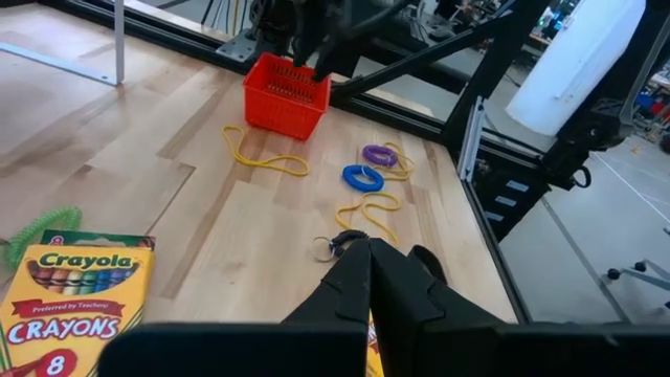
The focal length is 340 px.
Input: I'm trying to aim at the crayon box at pixel (73, 304) — tell me the sideways and up/down shift.
A: left by 17 centimetres / down by 8 centimetres
B: right by 17 centimetres / up by 8 centimetres
C: right by 17 centimetres / down by 8 centimetres
D: left by 17 centimetres / up by 8 centimetres
Output: A
Input: If the gripper moves 3 centimetres in the direction it points, is it still short of the crayon box at pixel (73, 304), or not?
A: Yes
B: No
Output: A
Input: How far does the TCP still need to travel forward to reach the level of the green coil at pixel (66, 215)?
A: 7 centimetres
B: 14 centimetres
C: 3 centimetres
D: 31 centimetres
Output: B
Input: sideways move needed to align with the green coil at pixel (66, 215)?
A: left by 22 centimetres
B: right by 22 centimetres
Output: A
